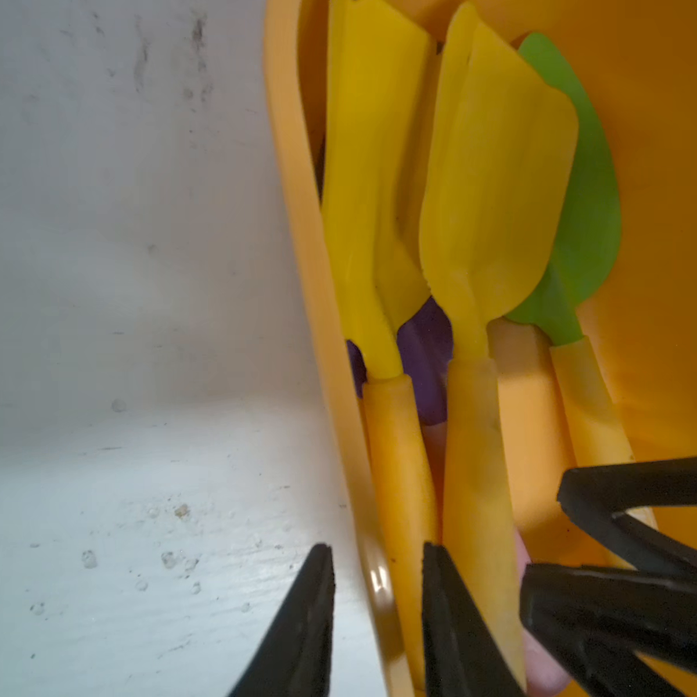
Is the broader yellow shovel at (504, 126) to the right of the parallel jaws? Yes or no?
Yes.

which way to slide the bright green pointed shovel at (589, 230) so it lines up with the gripper, left or right in the photo?
Left.

If the gripper were moved 60 millimetres forward, would its fingertips pass beyond the bright green pointed shovel at (589, 230)? Yes or no?
No.

